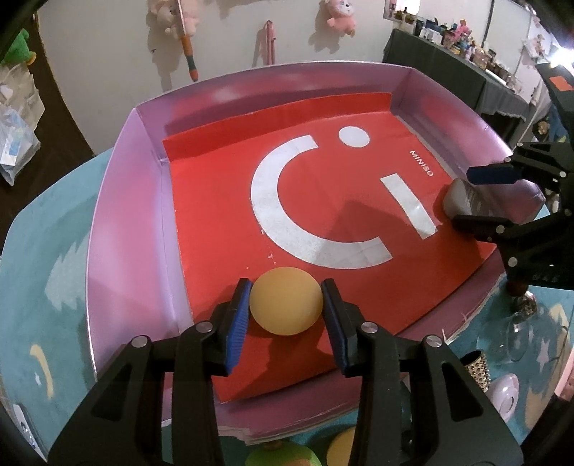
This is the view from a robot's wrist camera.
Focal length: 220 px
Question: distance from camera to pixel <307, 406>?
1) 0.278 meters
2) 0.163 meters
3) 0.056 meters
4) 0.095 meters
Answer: 4)

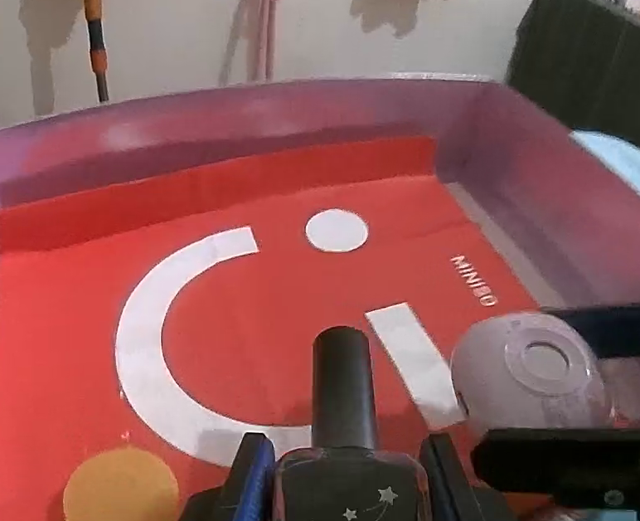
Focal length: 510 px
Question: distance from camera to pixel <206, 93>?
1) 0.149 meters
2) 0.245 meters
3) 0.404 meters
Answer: 2)

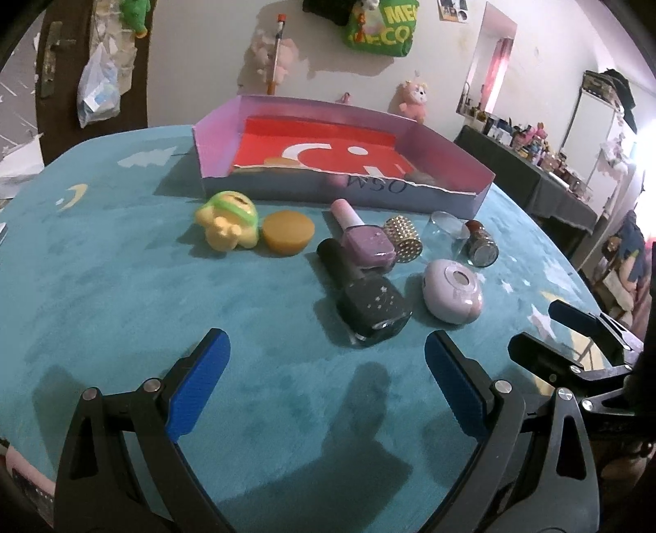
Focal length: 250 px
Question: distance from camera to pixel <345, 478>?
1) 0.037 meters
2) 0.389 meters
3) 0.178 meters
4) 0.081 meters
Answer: 4)

